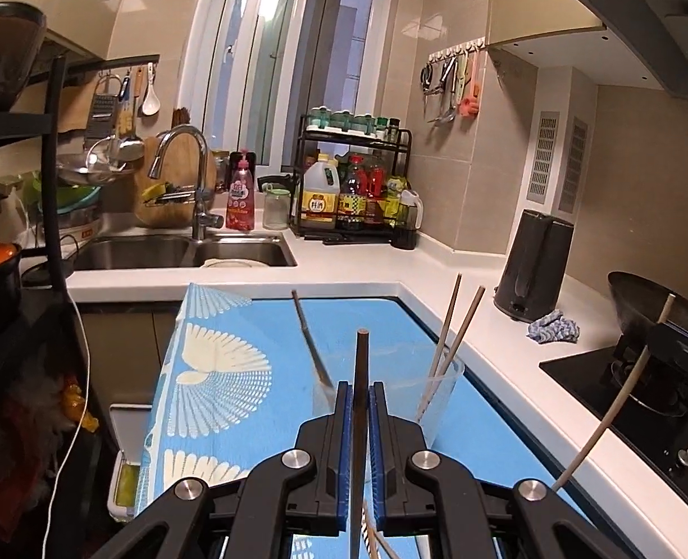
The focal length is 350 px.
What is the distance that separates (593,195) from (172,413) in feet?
3.880

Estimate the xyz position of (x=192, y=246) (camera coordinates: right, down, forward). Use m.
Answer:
(-0.479, -0.109, 1.021)

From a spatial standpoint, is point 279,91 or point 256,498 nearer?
point 256,498

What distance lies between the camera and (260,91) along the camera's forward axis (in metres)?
1.187

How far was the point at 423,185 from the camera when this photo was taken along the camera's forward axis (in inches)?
45.11

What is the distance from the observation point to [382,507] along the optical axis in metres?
0.063

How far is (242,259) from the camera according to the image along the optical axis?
3.554ft

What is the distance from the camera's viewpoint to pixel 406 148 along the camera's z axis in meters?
1.218

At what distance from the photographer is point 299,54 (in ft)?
3.785

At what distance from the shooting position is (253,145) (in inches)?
49.55

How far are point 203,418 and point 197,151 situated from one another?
981 millimetres

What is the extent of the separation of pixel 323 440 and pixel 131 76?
1.360 meters

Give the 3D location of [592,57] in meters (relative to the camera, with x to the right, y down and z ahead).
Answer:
(0.621, -0.595, 0.575)

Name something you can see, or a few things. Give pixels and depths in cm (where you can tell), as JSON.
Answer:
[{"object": "clear cup", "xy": [434, 400]}, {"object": "dark chopstick", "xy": [359, 434]}, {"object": "blue mat", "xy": [259, 389], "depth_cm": 48.1}]

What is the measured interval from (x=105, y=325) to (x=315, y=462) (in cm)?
80.4

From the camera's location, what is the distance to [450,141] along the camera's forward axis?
0.988 m

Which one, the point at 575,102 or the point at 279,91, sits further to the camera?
the point at 279,91
